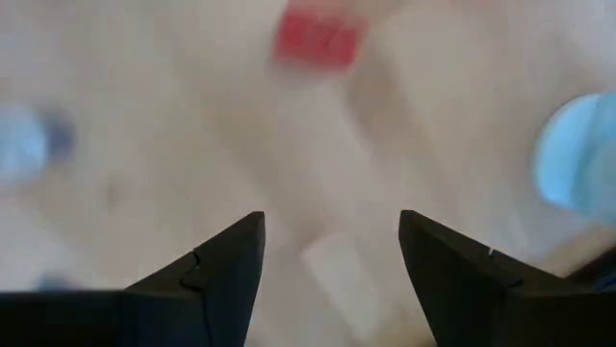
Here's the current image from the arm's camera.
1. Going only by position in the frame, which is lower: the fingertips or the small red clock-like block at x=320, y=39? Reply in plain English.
In the frame, the fingertips appear lower than the small red clock-like block at x=320, y=39.
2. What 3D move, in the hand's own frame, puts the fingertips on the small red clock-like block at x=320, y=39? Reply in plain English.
Roughly 0.004 m to the left, 0.064 m up and 0.090 m forward.
